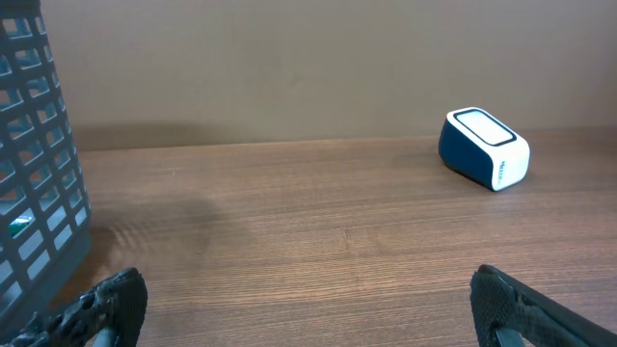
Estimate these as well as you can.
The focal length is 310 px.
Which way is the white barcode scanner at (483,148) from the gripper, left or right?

Right.

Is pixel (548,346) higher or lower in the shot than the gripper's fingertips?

Lower.

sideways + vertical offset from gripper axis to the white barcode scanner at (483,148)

Right 9.9in, then down 3.7in.

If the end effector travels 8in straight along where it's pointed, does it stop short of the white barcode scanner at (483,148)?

Yes.

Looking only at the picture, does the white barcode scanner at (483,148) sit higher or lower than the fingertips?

Higher.

